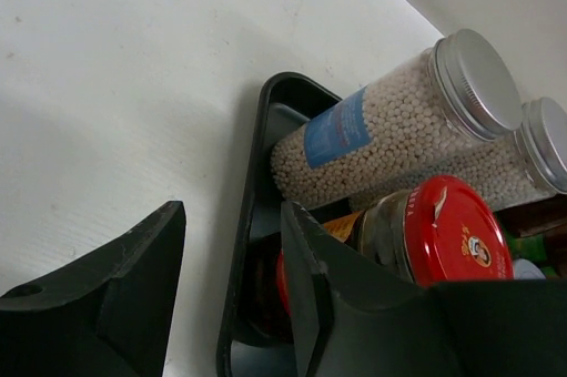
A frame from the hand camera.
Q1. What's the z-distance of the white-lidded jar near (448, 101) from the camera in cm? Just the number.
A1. 20.5

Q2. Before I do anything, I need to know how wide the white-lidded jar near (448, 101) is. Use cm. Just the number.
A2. 5.4

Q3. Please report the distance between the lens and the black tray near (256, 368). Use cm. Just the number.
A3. 25.2

